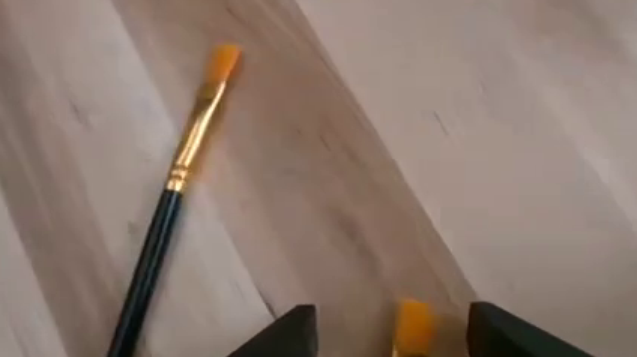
Q1. To push the orange-tipped brush at pixel [415, 320] away from the thin paintbrush at pixel [226, 57], which side of the orange-tipped brush at pixel [415, 320] does my hand go on, left or right, from the camera's view?
A1. left

Q2. A caption banner slides in from one edge of the photo. From which edge, bottom or top, must it come to cover the orange-tipped brush at pixel [415, 320] before the thin paintbrush at pixel [226, 57]?
A2. bottom

Q3. After spinning the image half a turn, is the orange-tipped brush at pixel [415, 320] on the left-hand side?
A3. yes

